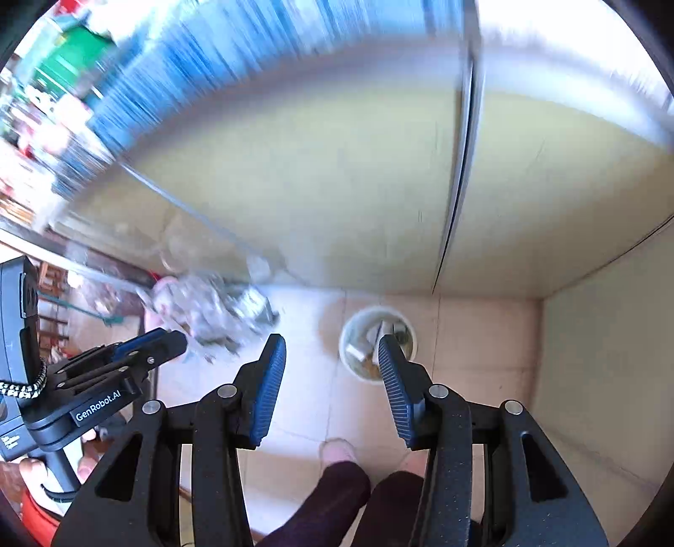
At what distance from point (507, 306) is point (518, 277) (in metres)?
0.26

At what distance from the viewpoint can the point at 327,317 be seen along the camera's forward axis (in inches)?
30.95

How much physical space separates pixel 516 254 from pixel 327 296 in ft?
1.93

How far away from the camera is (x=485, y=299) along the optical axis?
0.61 m

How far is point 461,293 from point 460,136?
526 mm

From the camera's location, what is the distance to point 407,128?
0.13 m

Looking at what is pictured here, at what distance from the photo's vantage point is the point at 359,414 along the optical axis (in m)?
0.68

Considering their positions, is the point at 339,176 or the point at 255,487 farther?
the point at 255,487

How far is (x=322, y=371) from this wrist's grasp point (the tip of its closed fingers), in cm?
66.2

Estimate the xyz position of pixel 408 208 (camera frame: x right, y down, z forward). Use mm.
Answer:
(71, -64, 220)

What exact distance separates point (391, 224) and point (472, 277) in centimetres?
25.5

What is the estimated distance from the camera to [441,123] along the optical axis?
0.377 feet

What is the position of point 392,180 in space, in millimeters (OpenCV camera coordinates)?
(48, -74, 183)

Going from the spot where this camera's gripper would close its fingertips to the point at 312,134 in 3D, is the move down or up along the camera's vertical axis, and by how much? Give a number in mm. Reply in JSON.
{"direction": "up", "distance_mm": 124}

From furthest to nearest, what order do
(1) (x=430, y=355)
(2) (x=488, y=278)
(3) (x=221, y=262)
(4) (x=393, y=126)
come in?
(1) (x=430, y=355) > (3) (x=221, y=262) > (2) (x=488, y=278) > (4) (x=393, y=126)

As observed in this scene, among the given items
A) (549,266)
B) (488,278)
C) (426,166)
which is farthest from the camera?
(488,278)

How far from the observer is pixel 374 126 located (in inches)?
5.08

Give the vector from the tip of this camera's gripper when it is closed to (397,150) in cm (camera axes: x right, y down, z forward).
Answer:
(4.3, -11.9, 2.0)

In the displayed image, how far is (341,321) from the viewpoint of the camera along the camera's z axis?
76.9 centimetres

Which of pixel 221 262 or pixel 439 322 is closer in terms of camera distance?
pixel 221 262

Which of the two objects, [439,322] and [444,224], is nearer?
[444,224]

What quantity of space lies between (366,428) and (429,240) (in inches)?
24.26

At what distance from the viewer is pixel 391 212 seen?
0.23 metres

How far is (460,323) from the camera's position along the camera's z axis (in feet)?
2.05

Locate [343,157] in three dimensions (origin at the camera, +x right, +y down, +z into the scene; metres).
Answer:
(0.009, -0.082, 0.163)

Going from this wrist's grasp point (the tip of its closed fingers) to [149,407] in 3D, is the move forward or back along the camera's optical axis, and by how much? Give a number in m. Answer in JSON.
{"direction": "back", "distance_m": 0.071}

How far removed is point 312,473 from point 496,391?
1.994 feet
